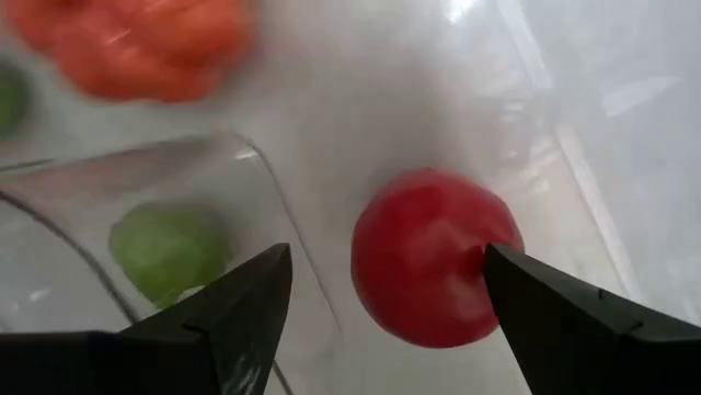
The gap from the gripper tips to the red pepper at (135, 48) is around 3.9 inches.
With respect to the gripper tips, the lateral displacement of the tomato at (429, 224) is 0.6 inches to the right.
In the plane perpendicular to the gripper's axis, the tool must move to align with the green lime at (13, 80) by 6.6 inches to the left and 2.0 inches up.
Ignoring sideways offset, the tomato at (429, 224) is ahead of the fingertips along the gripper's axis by 0.4 inches.
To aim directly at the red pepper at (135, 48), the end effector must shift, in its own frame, up.
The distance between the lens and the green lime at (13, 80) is 6.4 inches.
